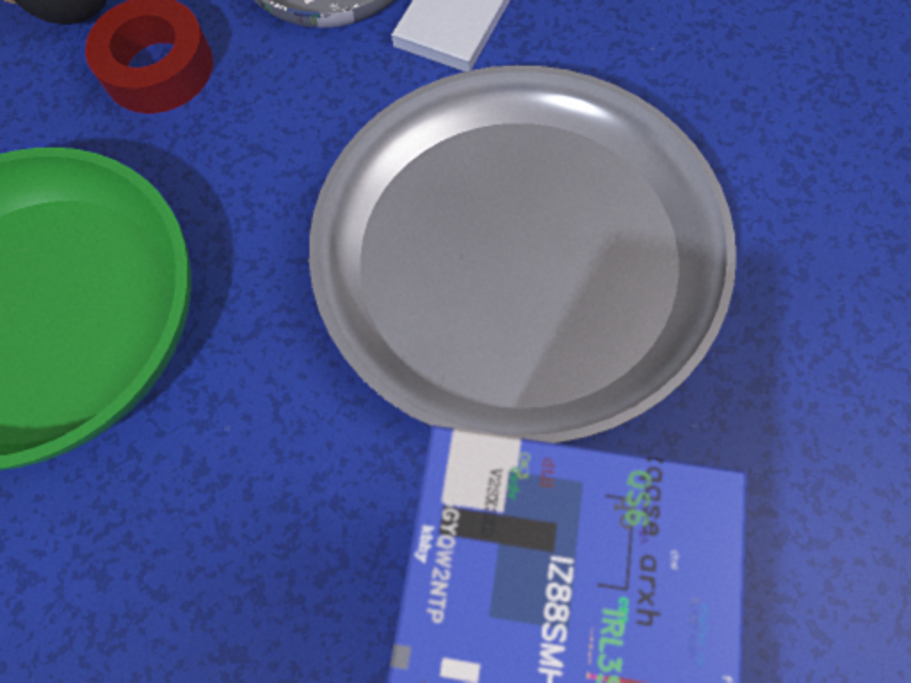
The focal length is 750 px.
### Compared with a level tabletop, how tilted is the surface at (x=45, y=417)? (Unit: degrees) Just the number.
0

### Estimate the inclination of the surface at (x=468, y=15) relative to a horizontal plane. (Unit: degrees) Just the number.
0

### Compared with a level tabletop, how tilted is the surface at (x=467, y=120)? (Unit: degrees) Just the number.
28

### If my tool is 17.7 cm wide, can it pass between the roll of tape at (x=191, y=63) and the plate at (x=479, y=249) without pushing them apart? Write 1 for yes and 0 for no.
0

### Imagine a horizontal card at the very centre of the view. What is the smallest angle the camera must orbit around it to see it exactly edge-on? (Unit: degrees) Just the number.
69

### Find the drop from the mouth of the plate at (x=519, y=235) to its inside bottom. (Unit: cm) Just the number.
1.7

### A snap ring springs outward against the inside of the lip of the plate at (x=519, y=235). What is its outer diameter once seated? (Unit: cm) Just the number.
17.0

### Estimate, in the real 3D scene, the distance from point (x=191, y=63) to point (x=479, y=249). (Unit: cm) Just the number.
16.8

